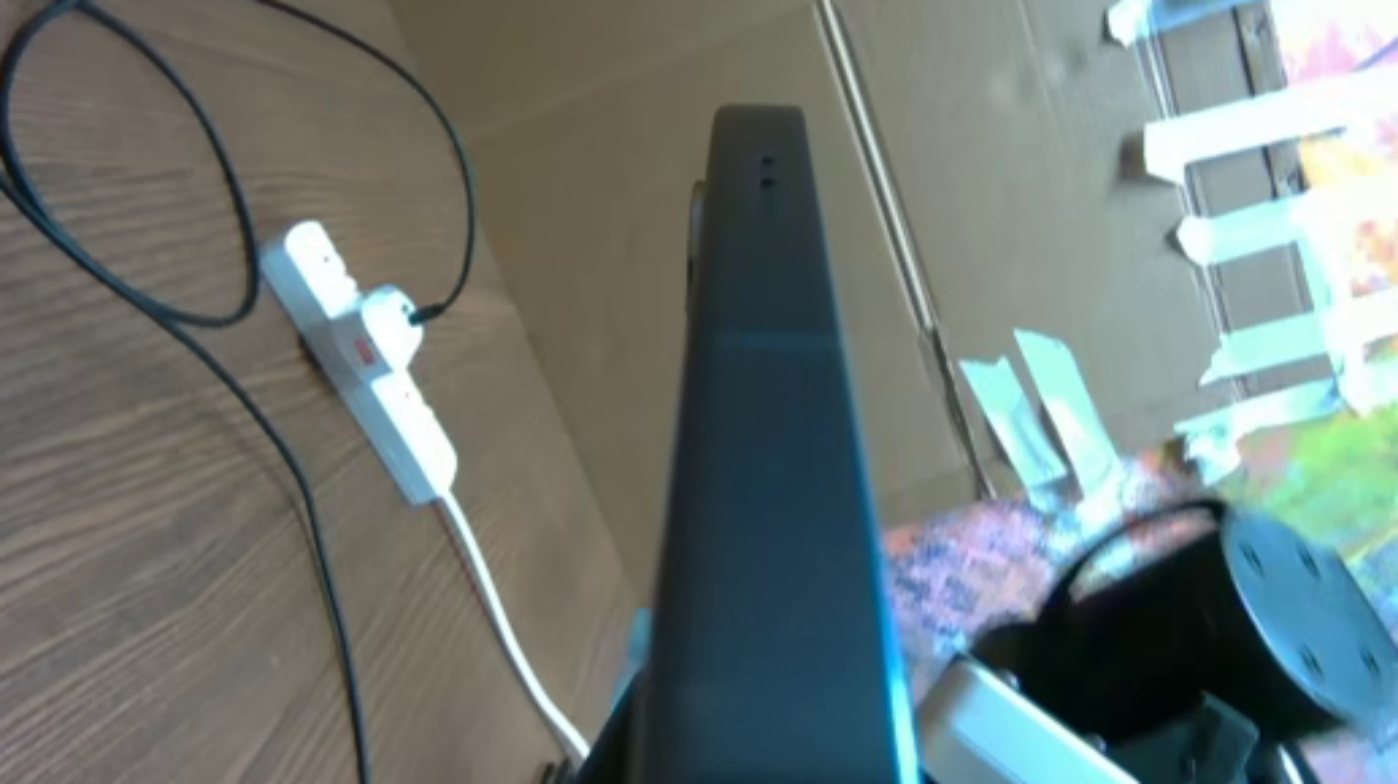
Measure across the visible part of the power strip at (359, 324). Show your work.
True span ≈ 20.0 cm
Edge pixels: (295, 225), (454, 471)
Span in pixels = √((454 - 295)² + (471 - 225)²) = 293 px
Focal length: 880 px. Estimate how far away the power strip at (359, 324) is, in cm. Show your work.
Distance from the camera = focal length × true span / span in pixels = 880 × 20.0 / 293 = 60.1 cm
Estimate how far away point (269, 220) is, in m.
0.576
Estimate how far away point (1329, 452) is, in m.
1.018
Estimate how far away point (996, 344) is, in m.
1.004
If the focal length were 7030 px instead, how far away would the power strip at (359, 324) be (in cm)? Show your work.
Distance from the camera = focal length × true span / span in pixels = 7030 × 20.0 / 293 = 479.9 cm
